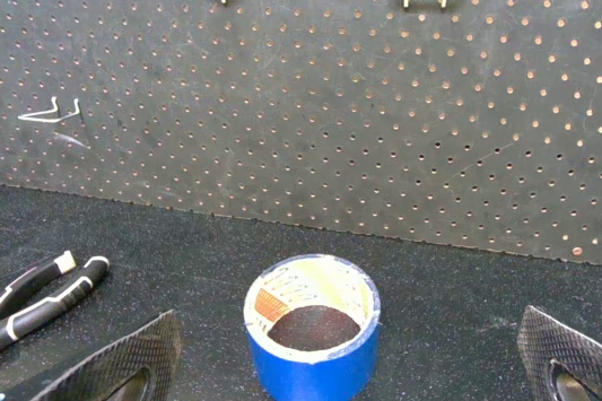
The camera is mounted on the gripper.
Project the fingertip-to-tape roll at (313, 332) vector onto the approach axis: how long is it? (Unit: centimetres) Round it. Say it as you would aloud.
Ten centimetres
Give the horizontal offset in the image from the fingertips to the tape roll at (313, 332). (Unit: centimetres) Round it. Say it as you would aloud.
Four centimetres to the left
